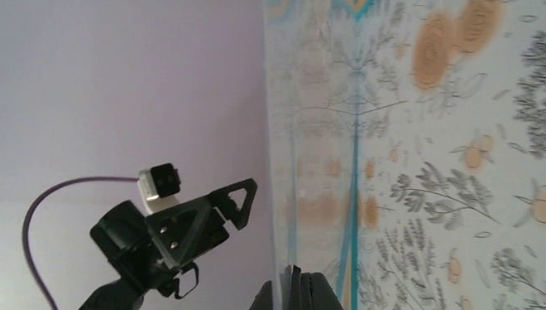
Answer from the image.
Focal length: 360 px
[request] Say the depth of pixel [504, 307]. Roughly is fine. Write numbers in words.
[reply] fifteen centimetres
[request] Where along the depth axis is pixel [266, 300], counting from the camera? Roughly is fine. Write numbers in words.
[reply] seven centimetres
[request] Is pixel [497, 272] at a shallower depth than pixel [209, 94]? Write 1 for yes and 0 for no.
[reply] 1
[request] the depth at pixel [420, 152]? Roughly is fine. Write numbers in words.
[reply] twenty-three centimetres
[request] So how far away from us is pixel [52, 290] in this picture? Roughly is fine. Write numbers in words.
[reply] seventy-one centimetres
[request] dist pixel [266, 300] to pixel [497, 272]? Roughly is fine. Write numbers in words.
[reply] fourteen centimetres
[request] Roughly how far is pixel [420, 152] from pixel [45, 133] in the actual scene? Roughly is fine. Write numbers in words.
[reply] seventy-one centimetres
